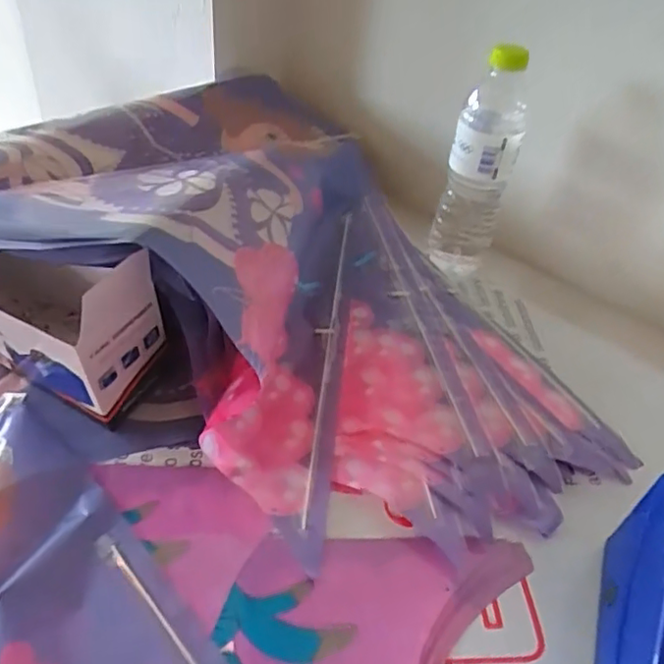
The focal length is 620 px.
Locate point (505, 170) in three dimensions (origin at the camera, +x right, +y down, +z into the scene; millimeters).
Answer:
(163, -152, 580)

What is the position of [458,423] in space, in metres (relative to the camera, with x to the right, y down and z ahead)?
(0.097, 0.071, 0.473)

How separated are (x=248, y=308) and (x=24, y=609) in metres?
0.231

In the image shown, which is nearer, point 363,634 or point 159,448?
point 363,634

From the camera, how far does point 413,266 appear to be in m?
0.621

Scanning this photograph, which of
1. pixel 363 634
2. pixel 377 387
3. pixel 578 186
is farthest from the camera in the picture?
pixel 578 186

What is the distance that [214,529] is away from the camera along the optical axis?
0.427 metres

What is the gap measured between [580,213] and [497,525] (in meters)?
0.355

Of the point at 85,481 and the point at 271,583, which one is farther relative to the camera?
the point at 85,481

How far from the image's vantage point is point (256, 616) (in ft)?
1.270

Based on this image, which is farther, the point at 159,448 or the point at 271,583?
the point at 159,448

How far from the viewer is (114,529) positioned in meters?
0.422

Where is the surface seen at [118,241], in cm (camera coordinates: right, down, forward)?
(-13.7, -5.8, 39.4)

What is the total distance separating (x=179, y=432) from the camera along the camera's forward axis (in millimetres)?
486

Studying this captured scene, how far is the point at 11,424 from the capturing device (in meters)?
0.476

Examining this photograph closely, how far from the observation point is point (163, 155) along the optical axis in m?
0.571

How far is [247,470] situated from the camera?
465mm

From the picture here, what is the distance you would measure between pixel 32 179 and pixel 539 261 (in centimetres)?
49.3

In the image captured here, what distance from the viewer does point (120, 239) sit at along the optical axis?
1.292 ft

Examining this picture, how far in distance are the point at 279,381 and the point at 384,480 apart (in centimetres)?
13.3

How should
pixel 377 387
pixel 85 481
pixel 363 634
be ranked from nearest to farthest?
1. pixel 363 634
2. pixel 85 481
3. pixel 377 387

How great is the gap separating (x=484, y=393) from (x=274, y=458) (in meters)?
0.181

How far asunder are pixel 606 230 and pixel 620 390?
0.168m
